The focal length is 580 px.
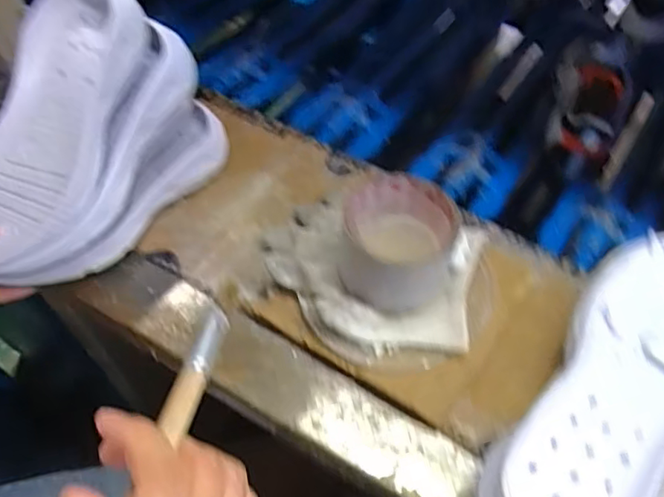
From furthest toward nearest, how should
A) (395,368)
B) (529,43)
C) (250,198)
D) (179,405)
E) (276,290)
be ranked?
(529,43) → (250,198) → (276,290) → (395,368) → (179,405)

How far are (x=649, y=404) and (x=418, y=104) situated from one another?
439 mm

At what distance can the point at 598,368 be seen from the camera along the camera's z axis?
34.5 cm

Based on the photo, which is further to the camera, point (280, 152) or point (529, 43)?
point (529, 43)

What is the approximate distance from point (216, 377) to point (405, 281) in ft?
0.49

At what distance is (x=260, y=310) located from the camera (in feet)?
1.41

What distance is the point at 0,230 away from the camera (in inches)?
16.48

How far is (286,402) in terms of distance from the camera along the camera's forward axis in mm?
404

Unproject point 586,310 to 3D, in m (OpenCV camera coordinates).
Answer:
(0.173, 0.042, 0.375)

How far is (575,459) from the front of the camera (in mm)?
310

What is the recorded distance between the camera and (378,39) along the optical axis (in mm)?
722

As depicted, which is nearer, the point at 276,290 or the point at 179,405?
the point at 179,405

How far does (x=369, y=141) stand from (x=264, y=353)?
0.28 m

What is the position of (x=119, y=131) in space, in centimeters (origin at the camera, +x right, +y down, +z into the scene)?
(-14.7, -8.1, 42.2)

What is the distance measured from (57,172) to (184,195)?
0.10 metres

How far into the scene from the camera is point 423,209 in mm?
420

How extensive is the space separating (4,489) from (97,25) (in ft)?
1.22

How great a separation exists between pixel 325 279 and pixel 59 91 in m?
0.23

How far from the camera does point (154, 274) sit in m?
0.47

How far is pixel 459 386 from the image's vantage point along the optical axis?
39.2 cm

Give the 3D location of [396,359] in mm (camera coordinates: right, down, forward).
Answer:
(45, 78, 396)

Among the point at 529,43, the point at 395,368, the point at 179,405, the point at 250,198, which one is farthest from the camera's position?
the point at 529,43

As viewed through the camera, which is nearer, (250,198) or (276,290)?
(276,290)
